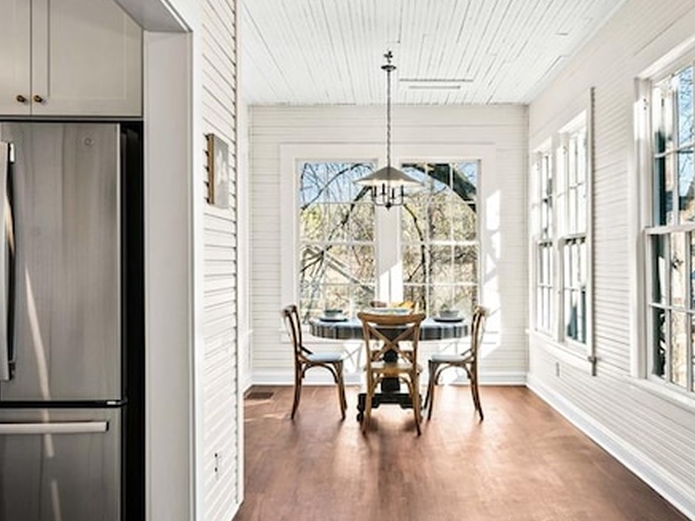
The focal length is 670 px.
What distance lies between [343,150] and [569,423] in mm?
3648

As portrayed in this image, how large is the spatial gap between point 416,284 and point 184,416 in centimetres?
481

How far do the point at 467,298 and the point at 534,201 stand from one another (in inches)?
50.0

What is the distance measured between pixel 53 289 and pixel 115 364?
1.28 feet

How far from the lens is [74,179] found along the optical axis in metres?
2.70

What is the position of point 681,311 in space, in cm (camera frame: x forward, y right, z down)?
(365, 185, 28)

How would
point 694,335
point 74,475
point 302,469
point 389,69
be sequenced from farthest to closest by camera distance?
1. point 389,69
2. point 302,469
3. point 694,335
4. point 74,475

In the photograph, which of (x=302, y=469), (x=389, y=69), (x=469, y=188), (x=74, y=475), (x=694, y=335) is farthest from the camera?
(x=469, y=188)

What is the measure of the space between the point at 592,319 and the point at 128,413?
11.5 feet

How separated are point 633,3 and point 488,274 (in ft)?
11.4

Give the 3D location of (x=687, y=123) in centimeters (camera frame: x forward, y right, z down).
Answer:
(361, 185, -75)

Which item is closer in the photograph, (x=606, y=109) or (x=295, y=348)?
(x=606, y=109)

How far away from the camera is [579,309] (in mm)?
5601

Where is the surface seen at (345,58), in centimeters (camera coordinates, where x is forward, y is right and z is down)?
(557, -2, -169)

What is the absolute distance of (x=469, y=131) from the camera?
23.7ft

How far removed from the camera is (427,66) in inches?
228

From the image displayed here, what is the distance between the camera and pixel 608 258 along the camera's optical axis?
15.5ft

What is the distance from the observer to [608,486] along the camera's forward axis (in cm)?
384

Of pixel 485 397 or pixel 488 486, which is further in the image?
pixel 485 397

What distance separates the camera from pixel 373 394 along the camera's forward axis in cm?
533

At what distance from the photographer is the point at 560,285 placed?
5.97 m

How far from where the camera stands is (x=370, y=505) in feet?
11.7

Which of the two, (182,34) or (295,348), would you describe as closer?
(182,34)
